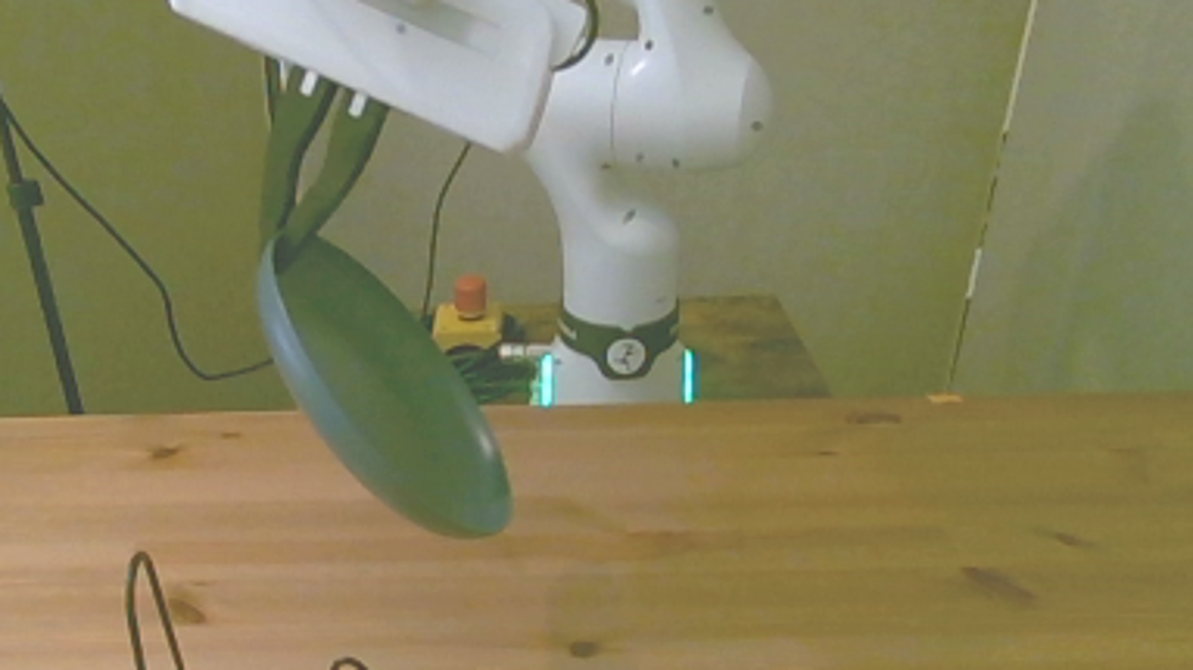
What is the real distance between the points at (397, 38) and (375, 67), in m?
0.02
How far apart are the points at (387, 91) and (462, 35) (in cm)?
4.5
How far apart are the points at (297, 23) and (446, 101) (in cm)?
8.5
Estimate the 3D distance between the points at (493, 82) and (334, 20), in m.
0.09
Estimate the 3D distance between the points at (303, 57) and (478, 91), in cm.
9.1
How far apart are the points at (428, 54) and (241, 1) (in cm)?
9.9
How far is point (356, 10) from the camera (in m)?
0.60
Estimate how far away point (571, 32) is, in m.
0.60
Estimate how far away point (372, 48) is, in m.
0.60
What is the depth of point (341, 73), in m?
0.61
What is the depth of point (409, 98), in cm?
60.4
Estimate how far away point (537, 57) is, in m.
0.59
